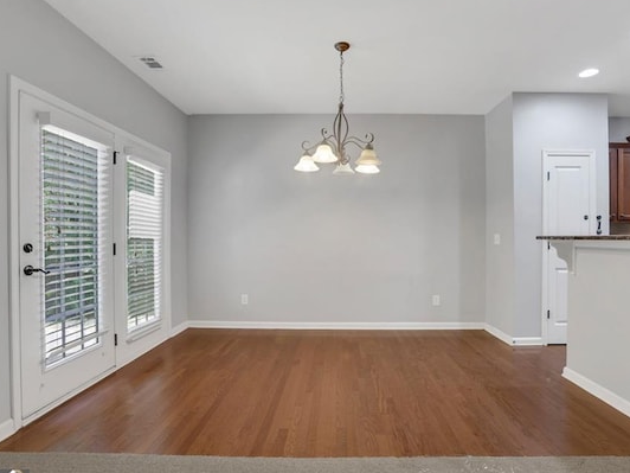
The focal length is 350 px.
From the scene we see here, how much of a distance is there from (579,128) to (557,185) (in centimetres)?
69

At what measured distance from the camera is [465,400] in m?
2.48

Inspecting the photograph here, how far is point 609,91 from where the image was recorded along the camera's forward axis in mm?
3672

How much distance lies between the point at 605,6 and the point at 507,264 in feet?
8.18

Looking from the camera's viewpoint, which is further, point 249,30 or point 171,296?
point 171,296

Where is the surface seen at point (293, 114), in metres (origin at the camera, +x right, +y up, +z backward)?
(-0.28, 1.60, -4.60)

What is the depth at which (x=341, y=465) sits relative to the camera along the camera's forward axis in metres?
1.77

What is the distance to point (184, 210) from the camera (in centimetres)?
462

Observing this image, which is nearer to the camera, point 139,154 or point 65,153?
point 65,153

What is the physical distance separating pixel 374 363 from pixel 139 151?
310 centimetres

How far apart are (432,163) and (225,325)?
3.48 meters

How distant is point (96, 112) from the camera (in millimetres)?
2987

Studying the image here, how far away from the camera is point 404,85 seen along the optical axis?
143 inches

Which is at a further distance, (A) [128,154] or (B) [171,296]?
(B) [171,296]

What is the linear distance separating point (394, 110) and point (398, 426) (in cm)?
362

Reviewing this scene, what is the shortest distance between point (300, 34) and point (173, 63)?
4.30ft

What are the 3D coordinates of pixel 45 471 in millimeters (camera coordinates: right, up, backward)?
(-1345, -1176, -1792)

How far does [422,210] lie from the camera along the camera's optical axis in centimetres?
450

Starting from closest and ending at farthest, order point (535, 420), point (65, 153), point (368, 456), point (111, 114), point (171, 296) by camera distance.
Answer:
point (368, 456) → point (535, 420) → point (65, 153) → point (111, 114) → point (171, 296)

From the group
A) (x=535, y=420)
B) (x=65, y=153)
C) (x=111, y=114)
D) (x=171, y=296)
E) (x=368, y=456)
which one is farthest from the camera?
(x=171, y=296)

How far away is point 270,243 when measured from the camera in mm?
4611

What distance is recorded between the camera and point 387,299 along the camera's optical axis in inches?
177

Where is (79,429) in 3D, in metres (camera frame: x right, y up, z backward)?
(-1.45, -1.20, -2.21)
